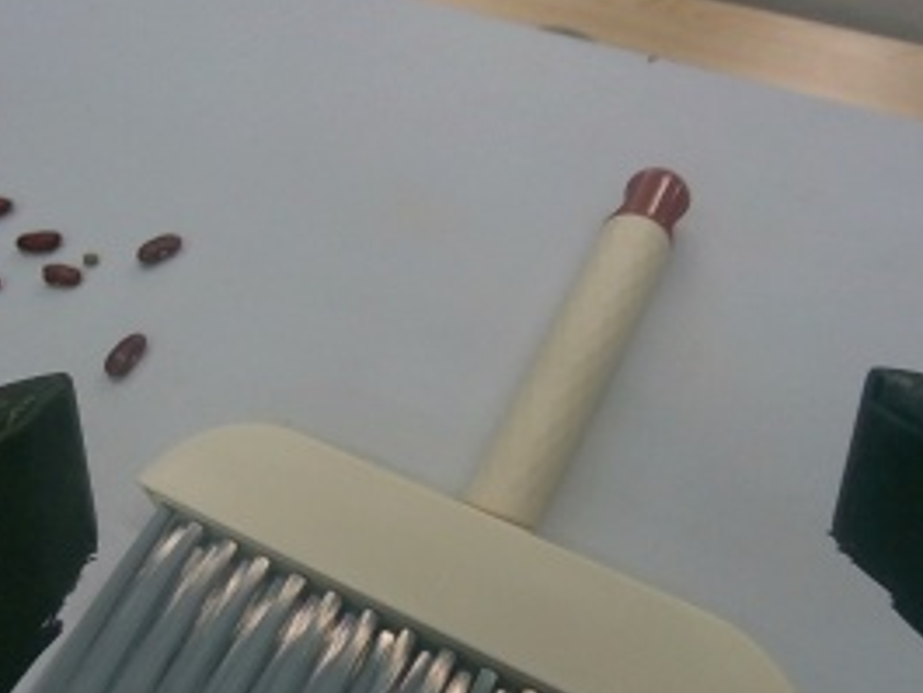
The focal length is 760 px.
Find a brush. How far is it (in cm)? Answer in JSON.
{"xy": [346, 652], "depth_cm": 16.4}
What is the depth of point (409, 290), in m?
0.25
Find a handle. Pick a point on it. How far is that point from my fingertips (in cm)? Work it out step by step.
Where the fingertips would meet: pixel (469, 444), depth ≈ 11.2 cm
Handle: pixel (565, 377), depth ≈ 21.9 cm
Forward = object depth − fingertip depth = 21.9 − 11.2 = 10.7 cm
Right of the fingertips ≈ 3.6 cm
Down from the fingertips ≈ -1.3 cm
Straight-line distance = √(forward² + right² + down²) = √(10.7² + 3.6² + (-1.3)²) = 11.4 cm
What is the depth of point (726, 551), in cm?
19.3
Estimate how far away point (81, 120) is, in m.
0.30
